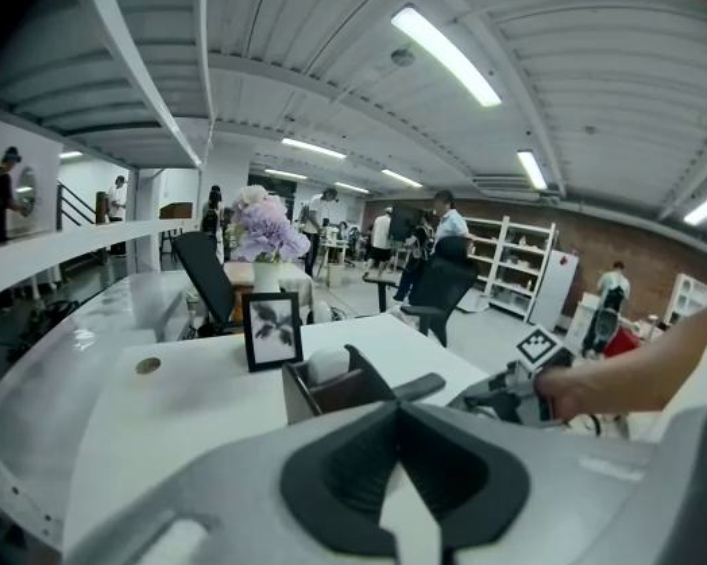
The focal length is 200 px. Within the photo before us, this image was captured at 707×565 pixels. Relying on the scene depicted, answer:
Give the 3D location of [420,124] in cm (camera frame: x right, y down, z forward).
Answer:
(92.9, -248.7, 265.9)

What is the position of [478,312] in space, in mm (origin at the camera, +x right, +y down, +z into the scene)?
(2354, 539, 3372)

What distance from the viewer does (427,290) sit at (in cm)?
132.8

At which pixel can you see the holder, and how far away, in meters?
(335, 387), 0.230 meters

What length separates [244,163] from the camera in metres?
4.312

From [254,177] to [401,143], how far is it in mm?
4200

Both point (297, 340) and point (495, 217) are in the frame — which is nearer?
point (297, 340)

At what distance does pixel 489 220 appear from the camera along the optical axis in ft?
12.510

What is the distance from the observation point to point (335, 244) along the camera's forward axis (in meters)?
3.888

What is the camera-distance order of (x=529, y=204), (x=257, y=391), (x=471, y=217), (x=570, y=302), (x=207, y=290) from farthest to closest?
(x=471, y=217), (x=529, y=204), (x=570, y=302), (x=207, y=290), (x=257, y=391)

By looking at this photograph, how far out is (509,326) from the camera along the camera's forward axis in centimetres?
278.8

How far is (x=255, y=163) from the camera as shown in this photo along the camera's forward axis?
16.821 ft

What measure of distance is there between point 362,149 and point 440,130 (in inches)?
72.60

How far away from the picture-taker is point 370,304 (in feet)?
9.921

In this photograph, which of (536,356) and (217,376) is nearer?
(536,356)

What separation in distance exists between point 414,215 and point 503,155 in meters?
1.900

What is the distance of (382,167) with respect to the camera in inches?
184.20

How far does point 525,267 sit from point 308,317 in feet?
13.372
